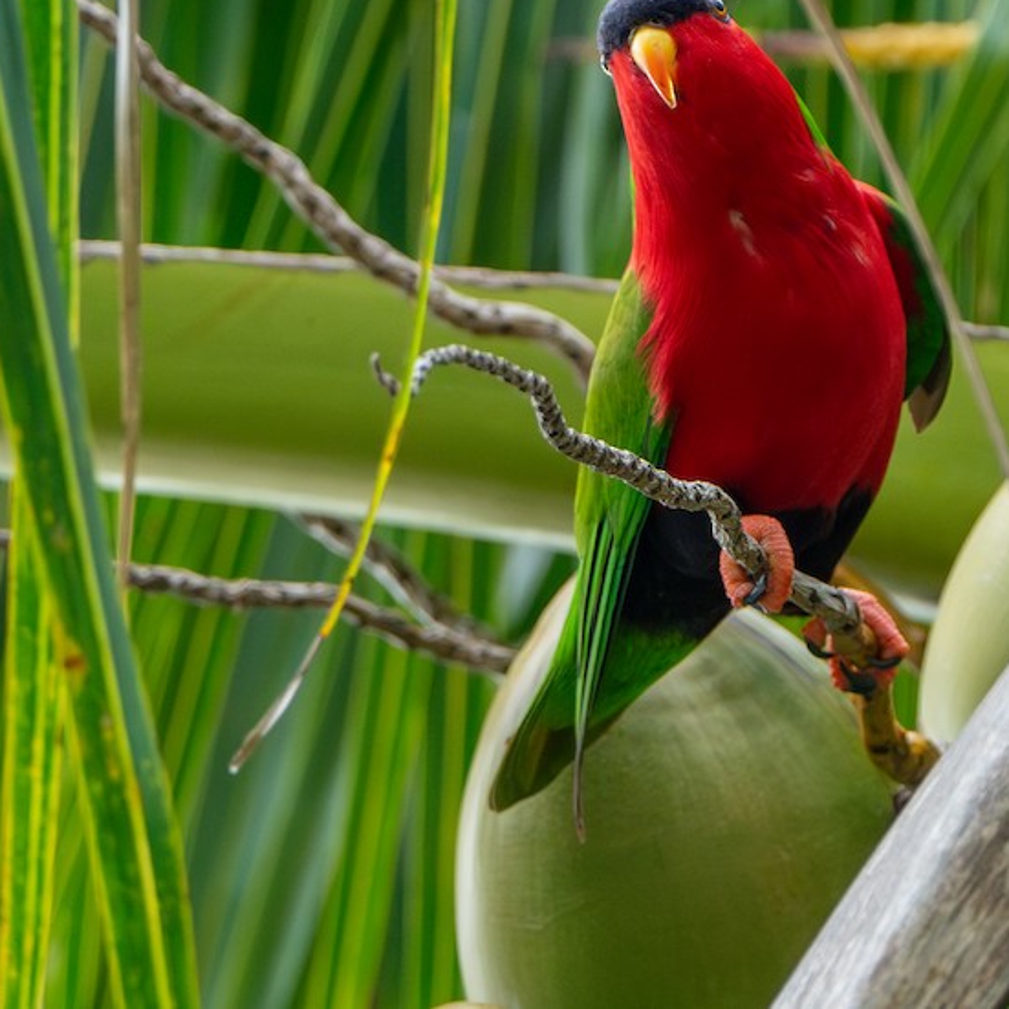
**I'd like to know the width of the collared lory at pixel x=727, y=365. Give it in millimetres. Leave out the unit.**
92

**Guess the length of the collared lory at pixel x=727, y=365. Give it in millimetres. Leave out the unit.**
203

